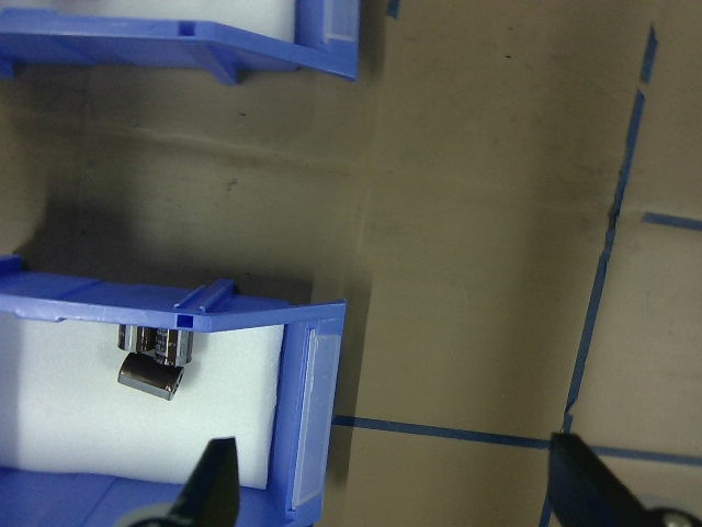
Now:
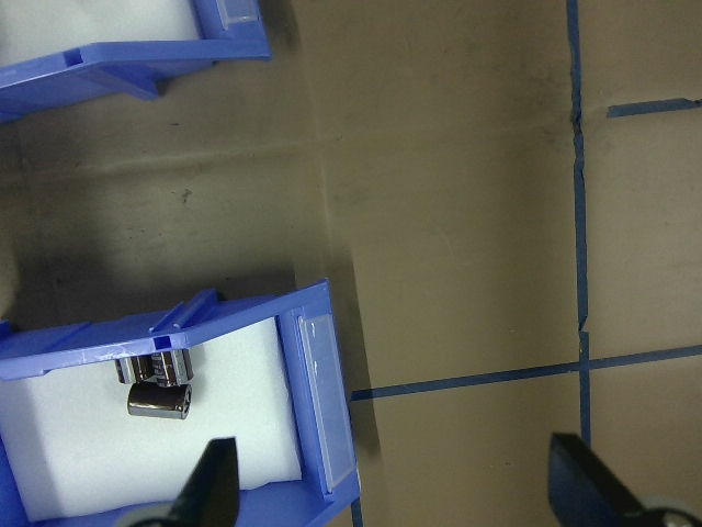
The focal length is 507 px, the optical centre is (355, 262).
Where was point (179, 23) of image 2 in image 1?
[280, 25]
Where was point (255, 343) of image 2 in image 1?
[258, 344]
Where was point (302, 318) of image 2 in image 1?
[314, 332]
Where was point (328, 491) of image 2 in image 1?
[291, 508]
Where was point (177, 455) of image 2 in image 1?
[149, 433]
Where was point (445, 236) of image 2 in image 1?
[465, 290]
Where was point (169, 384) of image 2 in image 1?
[166, 363]
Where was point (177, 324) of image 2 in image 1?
[202, 307]
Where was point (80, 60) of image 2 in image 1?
[192, 33]
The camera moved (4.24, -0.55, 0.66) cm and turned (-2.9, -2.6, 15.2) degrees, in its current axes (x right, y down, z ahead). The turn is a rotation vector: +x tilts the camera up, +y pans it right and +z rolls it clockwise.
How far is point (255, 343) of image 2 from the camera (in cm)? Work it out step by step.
Same point in image 1: (258, 344)
Lens distortion: small
With the camera's turn undone = (258, 344) rotated by (2.9, 2.6, -15.2) degrees = (303, 337)
Parallax in x = 303 - 255 = 48 px
Pixels from centre = 303 - 355 = -52 px
Depth = (focal length * move right - pixels from centre * move ahead) / parallax = (507 * 4.24 - (-52) * 0.66) / 48 = (2149.68 - (-34.32)) / 48 = 2184 / 48 = 45.5 cm
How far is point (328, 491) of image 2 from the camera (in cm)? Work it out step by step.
Same point in image 1: (291, 508)
Lens distortion: small
With the camera's turn undone = (291, 508) rotated by (2.9, 2.6, -15.2) degrees = (377, 482)
Parallax in x = 377 - 328 = 49 px
Pixels from centre = 377 - 355 = 22 px
Depth = (focal length * move right - pixels from centre * move ahead) / parallax = (507 * 4.24 - 22 * 0.66) / 49 = (2149.68 - 14.52) / 49 = 2135.16 / 49 = 43.6 cm
